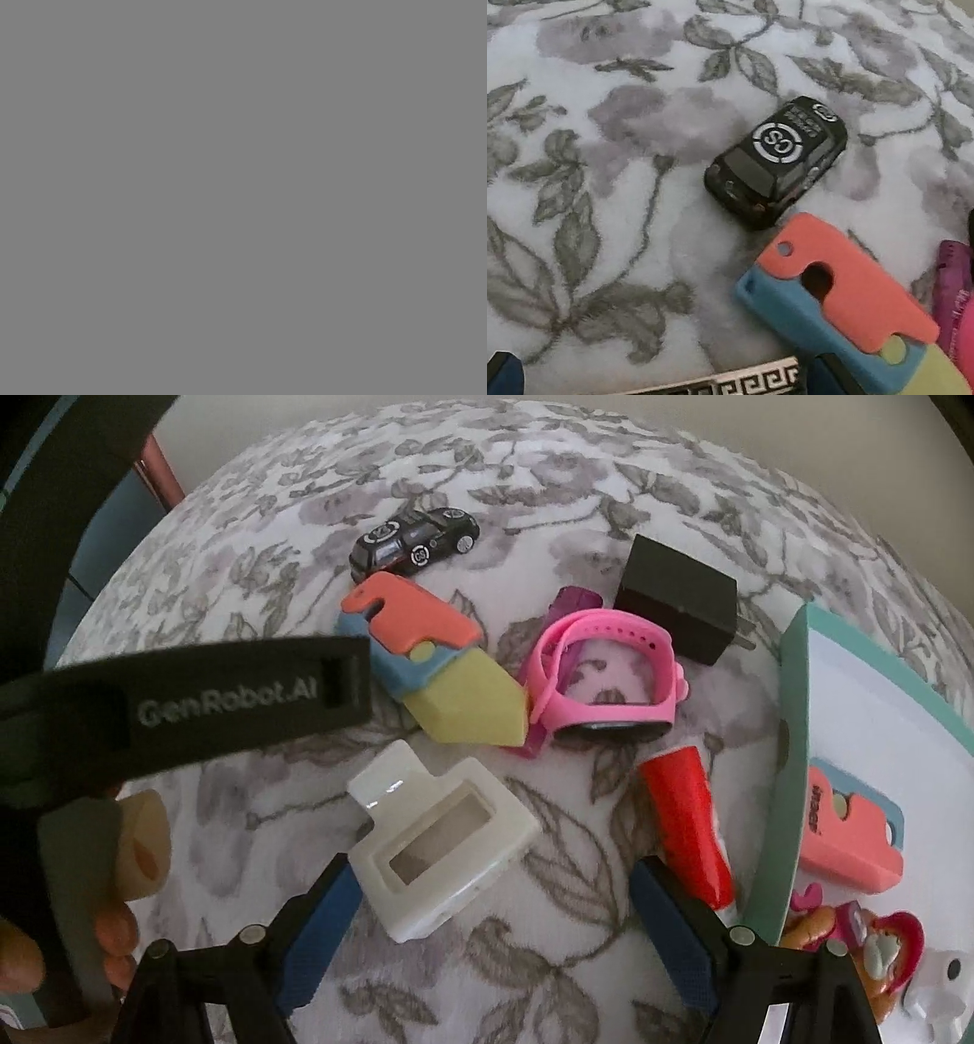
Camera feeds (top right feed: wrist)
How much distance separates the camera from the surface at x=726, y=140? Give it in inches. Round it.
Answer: That's 7 inches.
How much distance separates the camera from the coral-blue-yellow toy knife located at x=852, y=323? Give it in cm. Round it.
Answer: Maybe 12 centimeters.
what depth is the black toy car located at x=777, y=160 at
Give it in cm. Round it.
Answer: Roughly 13 centimeters.
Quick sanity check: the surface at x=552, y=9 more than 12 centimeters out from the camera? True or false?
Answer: true
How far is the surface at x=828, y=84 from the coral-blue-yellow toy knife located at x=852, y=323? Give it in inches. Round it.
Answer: Roughly 5 inches.
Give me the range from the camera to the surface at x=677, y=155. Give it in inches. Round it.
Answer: The depth is 6 inches.
